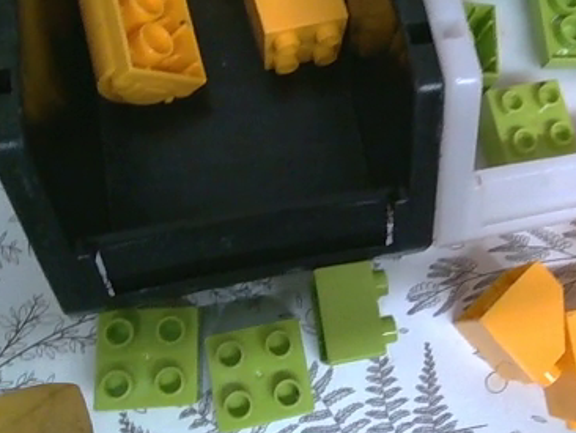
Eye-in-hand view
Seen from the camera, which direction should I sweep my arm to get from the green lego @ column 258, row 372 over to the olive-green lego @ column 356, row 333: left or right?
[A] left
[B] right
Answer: [B]
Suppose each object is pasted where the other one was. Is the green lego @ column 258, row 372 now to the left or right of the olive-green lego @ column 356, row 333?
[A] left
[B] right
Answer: [B]
